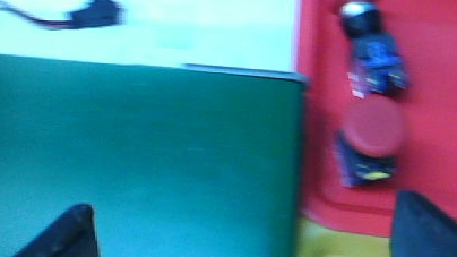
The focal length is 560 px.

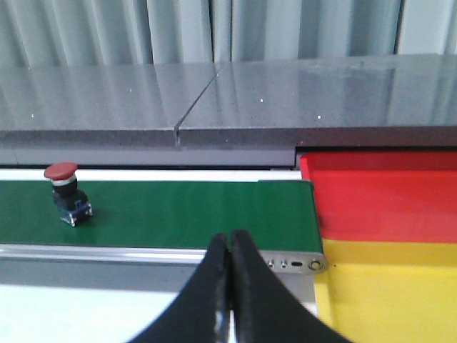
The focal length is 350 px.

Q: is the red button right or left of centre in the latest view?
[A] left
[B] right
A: A
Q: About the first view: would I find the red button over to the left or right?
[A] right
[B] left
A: A
